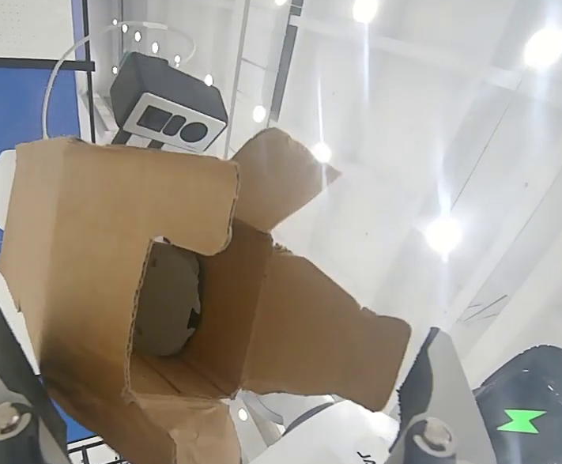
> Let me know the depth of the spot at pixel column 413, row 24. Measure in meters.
4.567 meters.
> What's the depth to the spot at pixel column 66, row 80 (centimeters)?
255.4 centimeters.
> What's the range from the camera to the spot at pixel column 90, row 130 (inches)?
115.6 inches.
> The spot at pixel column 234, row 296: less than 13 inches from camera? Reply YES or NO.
YES.
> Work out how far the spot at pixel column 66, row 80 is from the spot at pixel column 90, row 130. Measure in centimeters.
44.8 centimeters.
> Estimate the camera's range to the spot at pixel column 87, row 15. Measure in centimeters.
258.5 centimeters.
